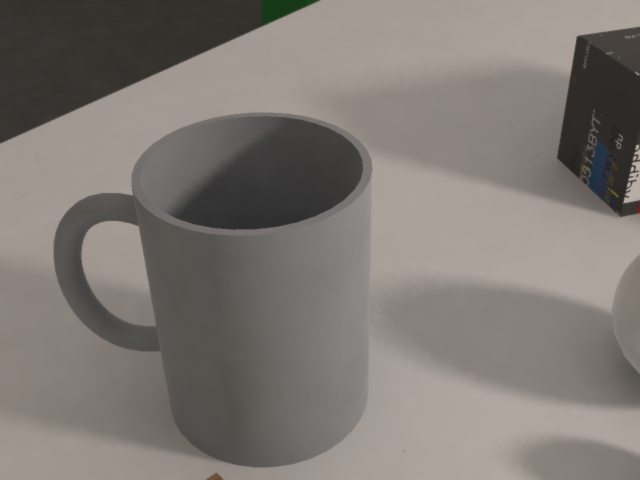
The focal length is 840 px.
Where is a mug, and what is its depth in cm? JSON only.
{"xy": [246, 293], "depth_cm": 25.8}
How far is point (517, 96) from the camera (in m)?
0.546
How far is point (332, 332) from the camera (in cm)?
27.9
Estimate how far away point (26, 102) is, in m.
1.930
